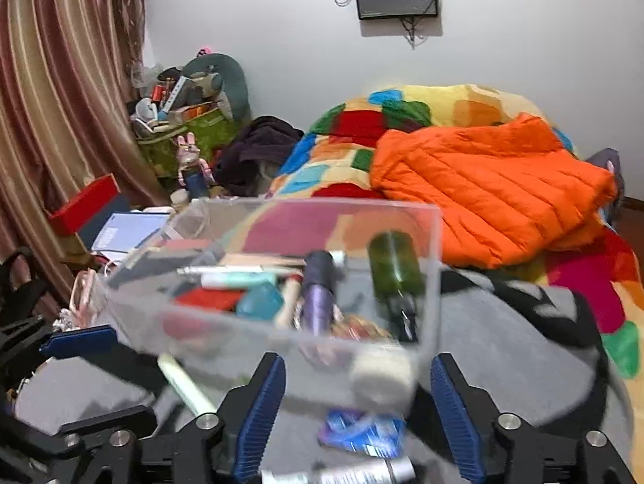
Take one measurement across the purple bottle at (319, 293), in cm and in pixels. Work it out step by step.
Physical span ≈ 2.8 cm
Edges: (300, 292), (334, 294)
Span in pixels = √((334 - 300)² + (294 - 292)²) = 34 px
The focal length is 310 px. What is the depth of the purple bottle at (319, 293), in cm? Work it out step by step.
Depth = focal length · physical span / span in pixels = 310 · 2.8 / 34 = 25.5 cm
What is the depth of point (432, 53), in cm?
124.9
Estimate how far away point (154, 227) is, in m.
0.787
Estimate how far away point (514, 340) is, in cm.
21.3
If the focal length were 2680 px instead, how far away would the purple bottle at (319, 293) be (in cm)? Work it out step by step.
Depth = focal length · physical span / span in pixels = 2680 · 2.8 / 34 = 220.7 cm
